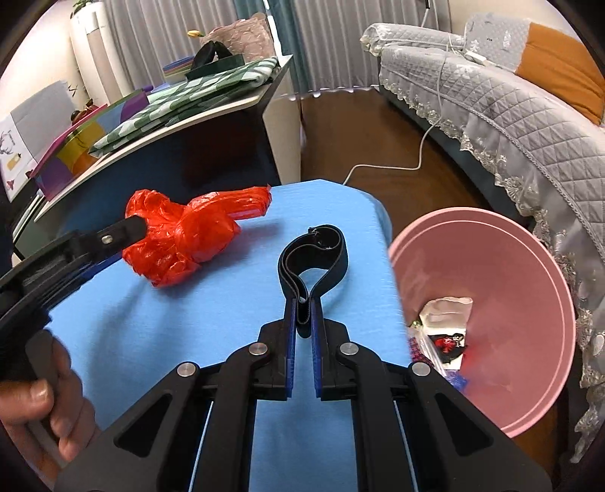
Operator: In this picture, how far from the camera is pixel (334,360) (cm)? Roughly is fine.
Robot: Roughly 7 cm from the viewpoint.
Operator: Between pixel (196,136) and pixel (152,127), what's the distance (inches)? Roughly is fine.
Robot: Somewhere around 3 in.
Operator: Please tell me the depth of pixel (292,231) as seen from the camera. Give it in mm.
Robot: Its depth is about 201 mm.
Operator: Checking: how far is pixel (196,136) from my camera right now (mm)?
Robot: Maybe 193 mm.
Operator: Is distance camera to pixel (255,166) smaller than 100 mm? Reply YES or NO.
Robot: NO
